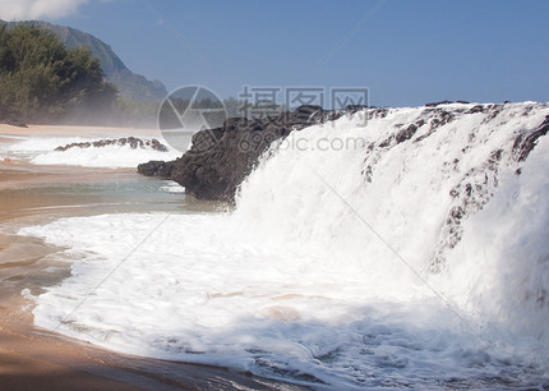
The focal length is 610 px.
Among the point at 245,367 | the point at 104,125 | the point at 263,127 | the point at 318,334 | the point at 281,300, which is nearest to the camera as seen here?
the point at 245,367

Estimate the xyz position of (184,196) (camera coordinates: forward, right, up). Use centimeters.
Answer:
(1294, -191, 1)

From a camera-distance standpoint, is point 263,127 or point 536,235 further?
point 263,127

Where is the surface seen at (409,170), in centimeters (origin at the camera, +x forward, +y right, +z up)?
(700, 154, 30)

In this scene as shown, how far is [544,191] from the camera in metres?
4.79

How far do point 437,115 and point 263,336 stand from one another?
4.59 metres

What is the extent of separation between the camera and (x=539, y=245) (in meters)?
4.56

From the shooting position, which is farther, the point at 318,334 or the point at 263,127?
the point at 263,127

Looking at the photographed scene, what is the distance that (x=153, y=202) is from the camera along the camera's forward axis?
11.3 metres

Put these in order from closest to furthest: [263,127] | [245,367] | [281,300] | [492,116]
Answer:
[245,367], [281,300], [492,116], [263,127]

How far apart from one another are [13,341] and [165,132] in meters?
43.7

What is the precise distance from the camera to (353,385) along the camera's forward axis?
3402mm

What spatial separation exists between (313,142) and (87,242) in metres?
4.27

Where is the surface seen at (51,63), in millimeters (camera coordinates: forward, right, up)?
(54173, -20389, 12091)

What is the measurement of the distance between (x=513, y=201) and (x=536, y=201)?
280mm

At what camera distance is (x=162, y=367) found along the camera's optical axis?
3466 millimetres

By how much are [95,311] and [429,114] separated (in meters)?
5.24

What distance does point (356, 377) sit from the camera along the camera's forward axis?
3.53 metres

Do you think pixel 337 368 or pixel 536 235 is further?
pixel 536 235

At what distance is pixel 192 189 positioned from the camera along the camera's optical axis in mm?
13611

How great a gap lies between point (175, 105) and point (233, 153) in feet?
57.9

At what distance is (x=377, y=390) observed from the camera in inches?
132

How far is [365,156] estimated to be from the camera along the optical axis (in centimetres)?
816
